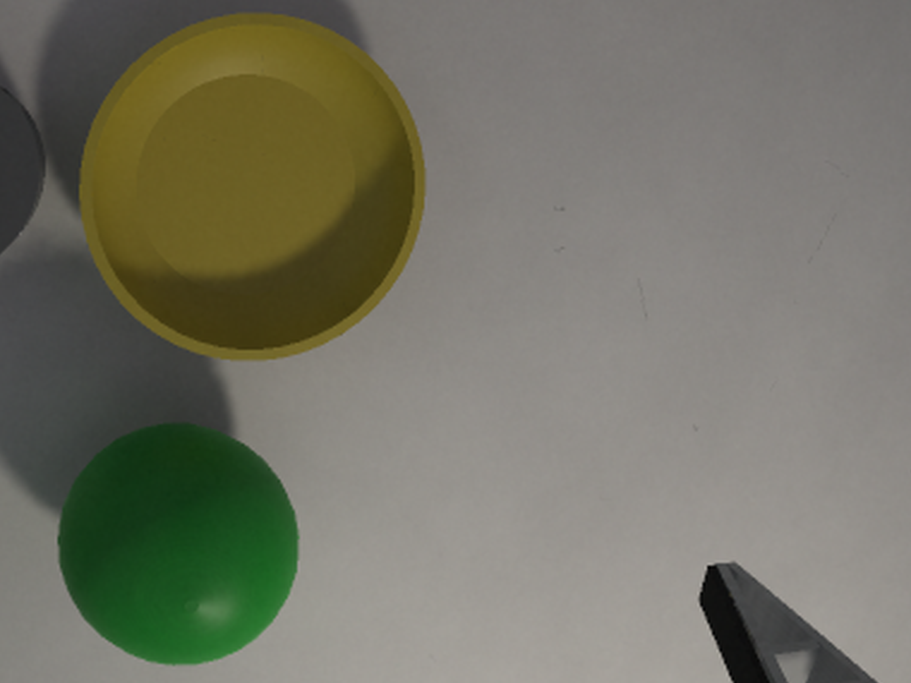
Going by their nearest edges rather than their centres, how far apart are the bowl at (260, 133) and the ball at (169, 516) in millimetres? 19
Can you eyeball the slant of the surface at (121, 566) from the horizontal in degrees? 35
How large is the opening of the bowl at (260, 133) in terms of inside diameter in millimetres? 85
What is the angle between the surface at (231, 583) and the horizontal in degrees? 21
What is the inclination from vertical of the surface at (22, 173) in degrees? 90
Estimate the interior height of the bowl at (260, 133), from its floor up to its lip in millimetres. 18
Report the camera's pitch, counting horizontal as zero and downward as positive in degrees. 63
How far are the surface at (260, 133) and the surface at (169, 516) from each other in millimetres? 106
